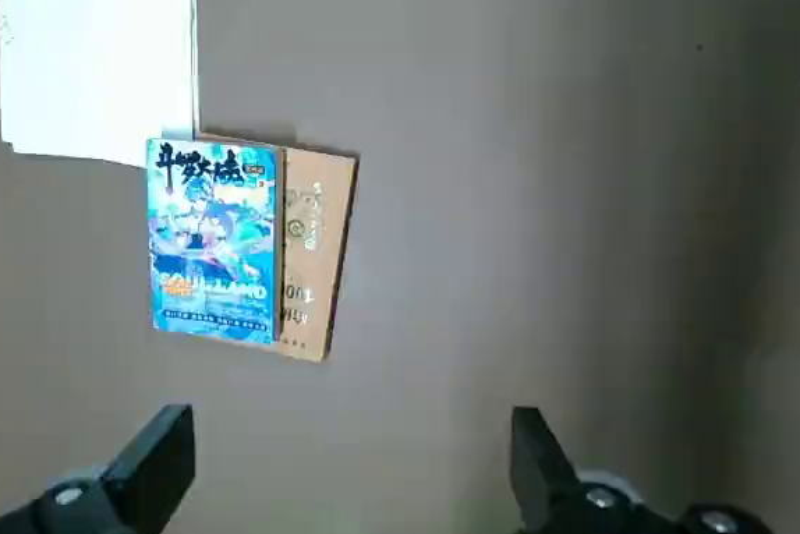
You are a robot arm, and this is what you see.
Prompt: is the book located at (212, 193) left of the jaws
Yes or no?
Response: yes

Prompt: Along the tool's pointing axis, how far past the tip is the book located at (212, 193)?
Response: 0.40 metres.

